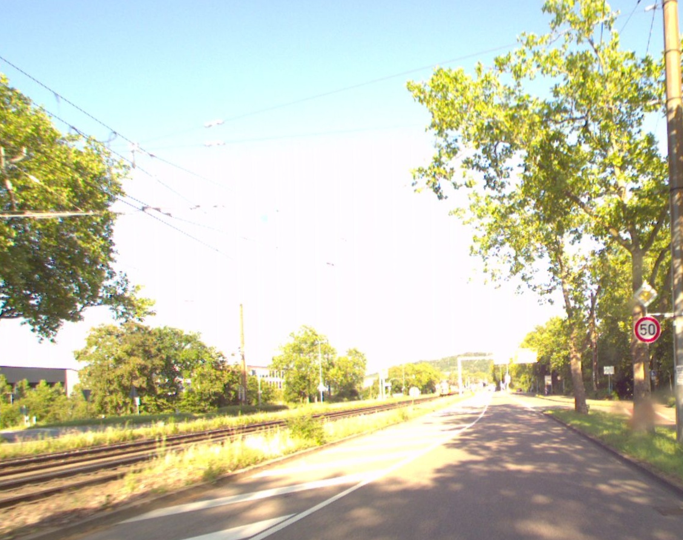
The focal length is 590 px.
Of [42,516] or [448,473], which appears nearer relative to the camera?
[42,516]

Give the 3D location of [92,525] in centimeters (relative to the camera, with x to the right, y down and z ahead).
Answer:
(-267, 282, 707)

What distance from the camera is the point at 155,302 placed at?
3951 cm

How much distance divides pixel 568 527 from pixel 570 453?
24.2ft

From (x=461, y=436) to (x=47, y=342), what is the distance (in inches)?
1455

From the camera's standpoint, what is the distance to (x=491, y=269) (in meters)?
26.5

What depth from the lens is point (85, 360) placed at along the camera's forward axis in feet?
247

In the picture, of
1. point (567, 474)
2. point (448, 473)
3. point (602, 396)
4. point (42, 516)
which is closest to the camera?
point (42, 516)

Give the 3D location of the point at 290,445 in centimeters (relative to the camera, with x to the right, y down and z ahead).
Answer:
(-110, 396, 1385)

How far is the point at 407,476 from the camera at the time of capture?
9966 mm

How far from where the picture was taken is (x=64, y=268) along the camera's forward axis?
38341 mm

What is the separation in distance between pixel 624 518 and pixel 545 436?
38.9 feet

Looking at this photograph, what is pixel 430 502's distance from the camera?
293 inches

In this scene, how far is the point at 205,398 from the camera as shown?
269 feet

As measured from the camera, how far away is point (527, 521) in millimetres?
6015

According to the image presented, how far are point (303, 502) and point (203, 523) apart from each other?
4.88ft

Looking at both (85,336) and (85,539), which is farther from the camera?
(85,336)

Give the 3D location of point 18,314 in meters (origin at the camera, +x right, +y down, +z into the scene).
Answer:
(-17.11, 2.88, 38.74)

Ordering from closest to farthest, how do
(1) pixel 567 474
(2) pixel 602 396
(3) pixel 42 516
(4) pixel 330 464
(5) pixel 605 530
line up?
(5) pixel 605 530
(3) pixel 42 516
(1) pixel 567 474
(4) pixel 330 464
(2) pixel 602 396

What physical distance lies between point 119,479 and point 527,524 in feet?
27.9

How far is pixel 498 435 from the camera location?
59.1 feet

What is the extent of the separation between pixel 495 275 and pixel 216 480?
64.7ft

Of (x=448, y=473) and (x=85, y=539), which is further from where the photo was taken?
(x=448, y=473)
